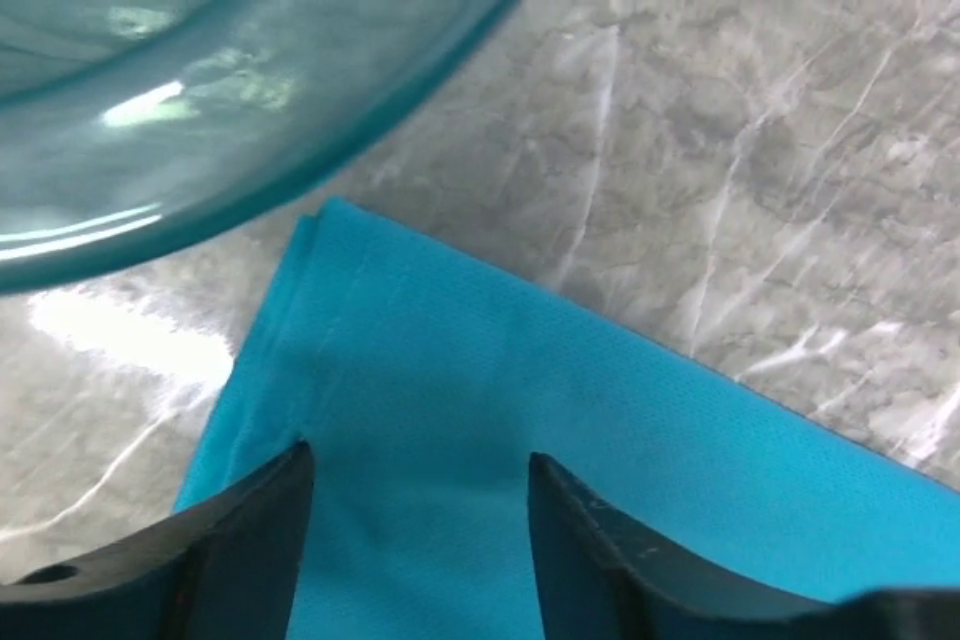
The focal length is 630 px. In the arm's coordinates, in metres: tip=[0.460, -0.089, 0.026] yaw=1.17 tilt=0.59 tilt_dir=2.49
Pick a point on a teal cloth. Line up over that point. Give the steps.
Teal cloth: pixel (425, 369)
Going straight down, the gripper lands at: (415, 455)
Offset right in the image ≈ 0.001 m
Offset up in the image ≈ 0.022 m
Image right, in the arm's axes = (cos(yaw), sin(yaw)) = (cos(1.17), sin(1.17)) = (0.390, 0.921)
Image up, in the arm's axes = (-sin(yaw), cos(yaw)) = (-0.921, 0.390)
Move = offset right * image right + offset up * image up = 0.001 * (0.390, 0.921) + 0.022 * (-0.921, 0.390) = (-0.020, 0.010) m
Target = tip + move = (0.460, -0.089) + (-0.020, 0.010) = (0.440, -0.079) m
Distance to move = sqrt((-0.020)^2 + 0.010^2) = 0.022 m
Lined up already (within 0.02 m)? 0.022 >= 0.02, so no
